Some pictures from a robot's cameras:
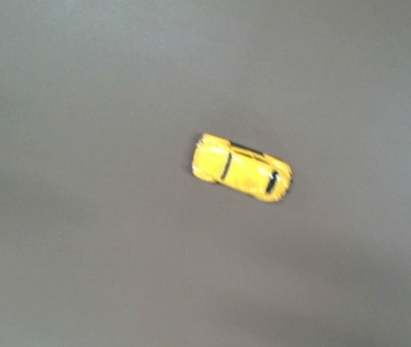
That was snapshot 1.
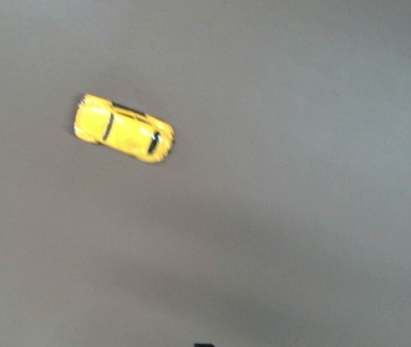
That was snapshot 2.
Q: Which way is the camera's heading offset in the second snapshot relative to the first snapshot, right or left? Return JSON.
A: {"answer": "right"}
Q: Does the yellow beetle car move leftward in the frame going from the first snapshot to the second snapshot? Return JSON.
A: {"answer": "yes"}
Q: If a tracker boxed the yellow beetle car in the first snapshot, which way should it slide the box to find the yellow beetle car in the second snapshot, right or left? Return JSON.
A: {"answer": "left"}
